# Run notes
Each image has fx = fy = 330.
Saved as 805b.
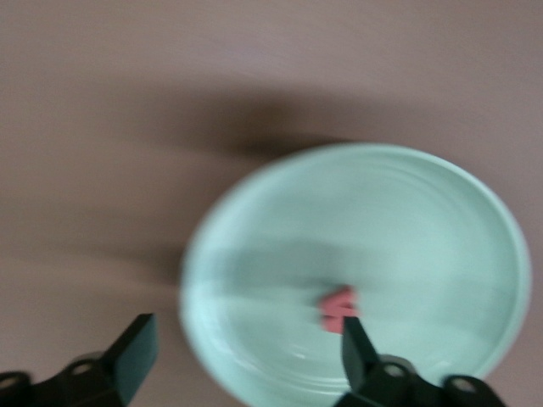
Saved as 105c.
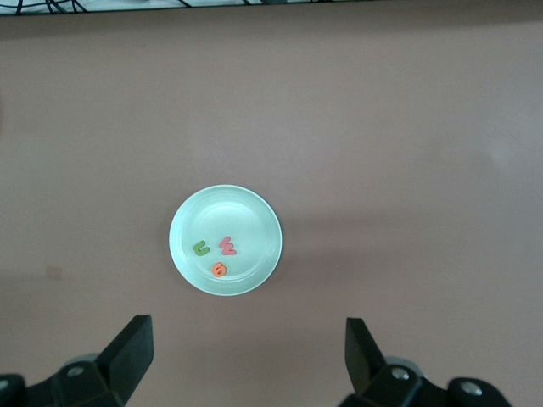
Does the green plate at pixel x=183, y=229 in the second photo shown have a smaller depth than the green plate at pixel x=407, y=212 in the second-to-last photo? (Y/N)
N
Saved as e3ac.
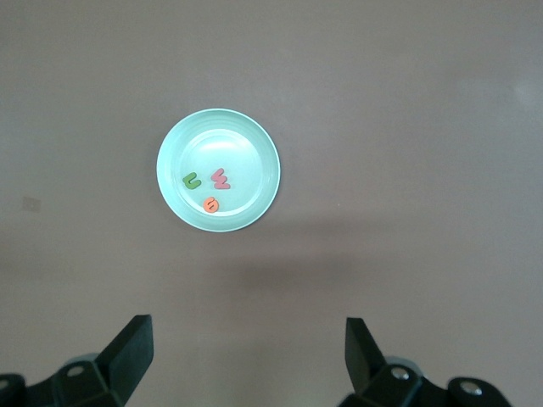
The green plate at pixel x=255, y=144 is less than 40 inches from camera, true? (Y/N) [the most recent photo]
Y
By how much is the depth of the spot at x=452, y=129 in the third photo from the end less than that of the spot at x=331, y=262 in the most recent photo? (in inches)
15.4 inches
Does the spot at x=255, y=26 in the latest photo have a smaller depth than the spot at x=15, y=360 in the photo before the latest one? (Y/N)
Y
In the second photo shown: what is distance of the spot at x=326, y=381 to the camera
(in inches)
24.5 inches
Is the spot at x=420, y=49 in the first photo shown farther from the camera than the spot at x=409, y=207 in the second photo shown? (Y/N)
N
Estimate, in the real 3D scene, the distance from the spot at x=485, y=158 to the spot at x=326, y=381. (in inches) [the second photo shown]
20.0 inches
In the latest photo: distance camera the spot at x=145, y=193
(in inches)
21.9 inches
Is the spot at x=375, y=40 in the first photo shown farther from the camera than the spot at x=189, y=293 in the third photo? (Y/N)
N
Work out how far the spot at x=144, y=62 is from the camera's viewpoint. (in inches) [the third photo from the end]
6.8 inches
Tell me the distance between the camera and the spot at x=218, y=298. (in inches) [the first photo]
8.1 inches
